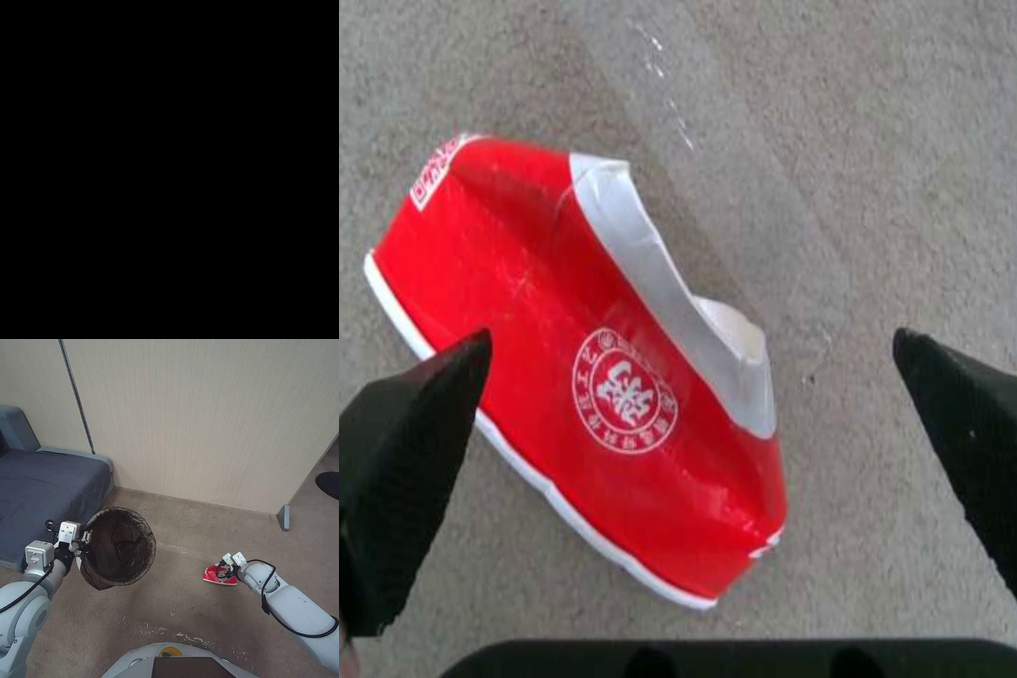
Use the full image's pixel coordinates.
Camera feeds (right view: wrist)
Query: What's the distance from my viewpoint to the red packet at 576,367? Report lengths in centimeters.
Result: About 16.6 centimeters.
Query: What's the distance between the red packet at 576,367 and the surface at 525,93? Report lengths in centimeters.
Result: About 10.0 centimeters.
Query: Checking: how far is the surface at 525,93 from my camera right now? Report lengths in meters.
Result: About 0.198 meters.
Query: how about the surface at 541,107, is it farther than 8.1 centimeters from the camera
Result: Yes.
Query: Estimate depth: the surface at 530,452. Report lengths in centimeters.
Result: About 17.7 centimeters.
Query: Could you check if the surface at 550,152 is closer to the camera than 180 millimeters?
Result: Yes.
